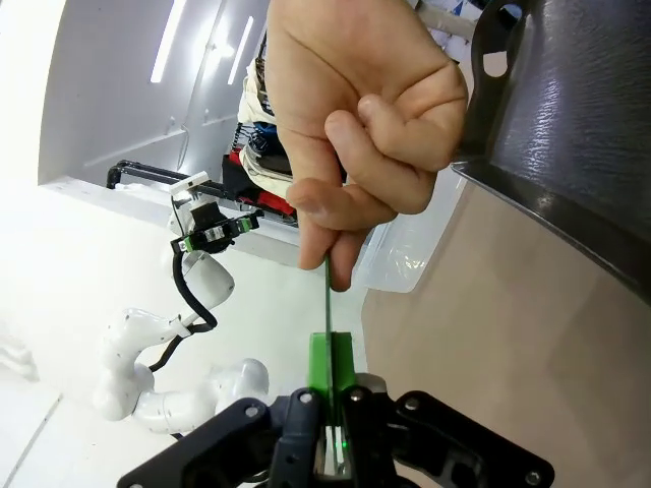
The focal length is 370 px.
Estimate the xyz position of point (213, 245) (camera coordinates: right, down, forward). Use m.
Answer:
(-0.203, -0.013, 0.637)

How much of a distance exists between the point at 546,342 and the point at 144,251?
6.354 ft

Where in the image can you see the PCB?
(329,289)

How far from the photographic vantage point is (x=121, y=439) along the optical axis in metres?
2.347

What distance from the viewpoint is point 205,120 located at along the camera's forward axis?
452.0 cm

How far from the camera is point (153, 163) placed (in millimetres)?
3326

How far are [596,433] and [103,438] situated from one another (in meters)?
3.195

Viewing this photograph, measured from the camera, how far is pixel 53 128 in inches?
64.15

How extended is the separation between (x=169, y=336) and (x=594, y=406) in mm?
817

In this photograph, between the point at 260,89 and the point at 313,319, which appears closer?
the point at 260,89

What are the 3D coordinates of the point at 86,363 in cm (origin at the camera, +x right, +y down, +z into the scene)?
(-175.3, 81.2, 219.8)

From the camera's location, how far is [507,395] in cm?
27.7

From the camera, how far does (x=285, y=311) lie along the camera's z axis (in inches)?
75.15

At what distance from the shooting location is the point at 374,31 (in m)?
0.144

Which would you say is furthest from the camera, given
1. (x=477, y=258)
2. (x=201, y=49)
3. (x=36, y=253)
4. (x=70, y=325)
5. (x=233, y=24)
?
(x=233, y=24)

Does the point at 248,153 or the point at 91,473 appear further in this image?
the point at 91,473

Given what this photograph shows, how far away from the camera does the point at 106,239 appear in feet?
5.855
